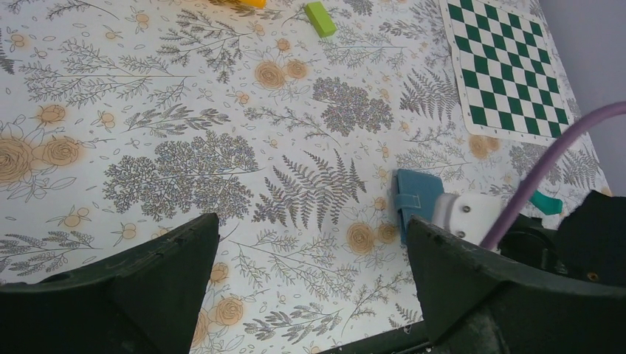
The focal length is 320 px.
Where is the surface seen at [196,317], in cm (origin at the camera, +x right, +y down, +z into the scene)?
(-4.5, 5.3, 12.1)

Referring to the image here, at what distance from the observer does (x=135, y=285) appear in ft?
0.263

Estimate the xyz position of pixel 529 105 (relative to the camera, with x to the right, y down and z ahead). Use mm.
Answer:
(432, -151, 630)

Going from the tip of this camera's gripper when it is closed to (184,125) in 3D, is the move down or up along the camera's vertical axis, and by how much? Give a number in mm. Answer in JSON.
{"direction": "up", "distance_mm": 80}

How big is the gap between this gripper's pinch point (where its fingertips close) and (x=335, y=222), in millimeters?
244

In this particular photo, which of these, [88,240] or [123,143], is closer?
[88,240]

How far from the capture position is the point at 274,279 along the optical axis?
0.342 meters

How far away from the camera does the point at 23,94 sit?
0.969 feet

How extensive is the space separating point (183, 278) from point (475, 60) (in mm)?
656

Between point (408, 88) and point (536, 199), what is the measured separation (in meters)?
0.299

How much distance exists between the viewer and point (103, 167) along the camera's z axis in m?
0.305

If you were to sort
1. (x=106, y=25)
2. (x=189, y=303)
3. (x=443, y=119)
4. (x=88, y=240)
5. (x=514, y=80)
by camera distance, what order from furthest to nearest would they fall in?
(x=514, y=80), (x=443, y=119), (x=106, y=25), (x=88, y=240), (x=189, y=303)

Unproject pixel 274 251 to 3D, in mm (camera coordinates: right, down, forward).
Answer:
(-44, 78, 350)

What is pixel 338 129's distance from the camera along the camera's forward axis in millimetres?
429

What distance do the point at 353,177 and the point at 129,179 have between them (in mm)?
257

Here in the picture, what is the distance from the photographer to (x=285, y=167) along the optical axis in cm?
38.2

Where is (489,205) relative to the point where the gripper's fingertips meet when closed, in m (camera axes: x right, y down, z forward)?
(0.134, 0.000, 0.088)

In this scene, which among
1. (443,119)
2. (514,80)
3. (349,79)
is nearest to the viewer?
(349,79)

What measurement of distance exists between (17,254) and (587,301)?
364mm

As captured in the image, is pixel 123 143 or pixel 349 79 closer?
pixel 123 143

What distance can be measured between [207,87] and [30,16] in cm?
17.7

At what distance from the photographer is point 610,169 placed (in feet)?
2.227

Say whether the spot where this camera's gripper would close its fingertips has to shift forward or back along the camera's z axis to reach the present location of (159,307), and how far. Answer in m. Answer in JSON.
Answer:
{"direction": "back", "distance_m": 0.056}

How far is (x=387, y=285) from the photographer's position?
0.394 meters

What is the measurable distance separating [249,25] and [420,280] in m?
0.401

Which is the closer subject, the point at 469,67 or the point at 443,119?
the point at 443,119

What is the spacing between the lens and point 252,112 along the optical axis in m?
0.385
